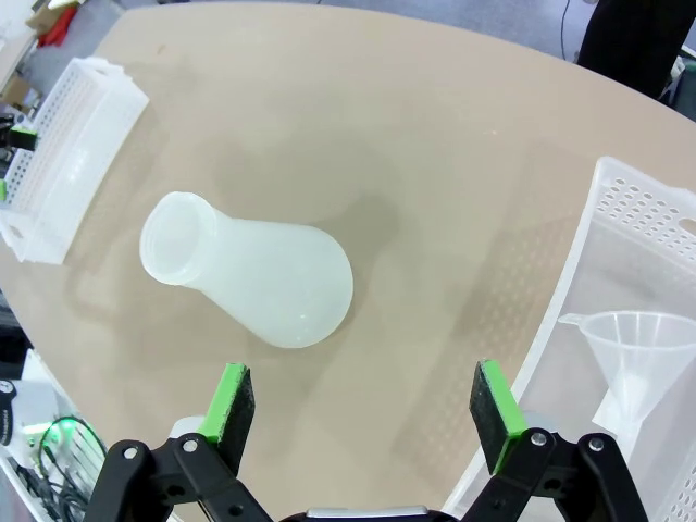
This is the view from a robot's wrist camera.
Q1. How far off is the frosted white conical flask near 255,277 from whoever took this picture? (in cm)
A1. The frosted white conical flask near 255,277 sits about 22.2 cm away.

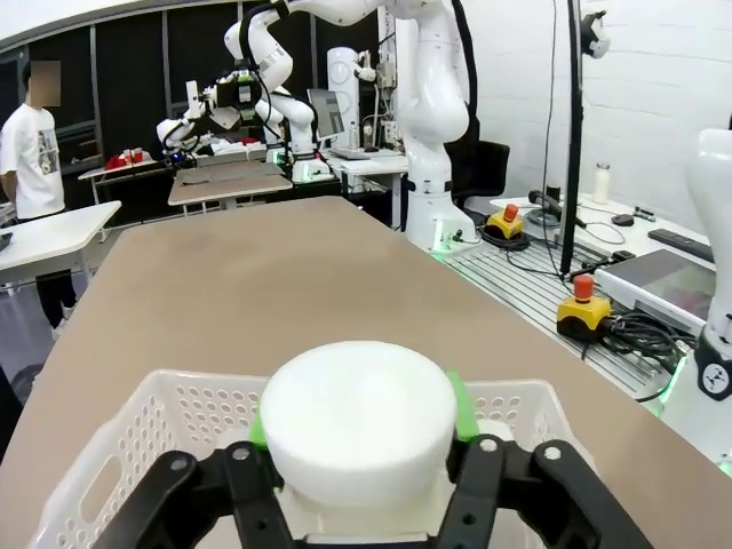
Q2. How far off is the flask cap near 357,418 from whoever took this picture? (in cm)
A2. The flask cap near 357,418 sits about 9.7 cm away.

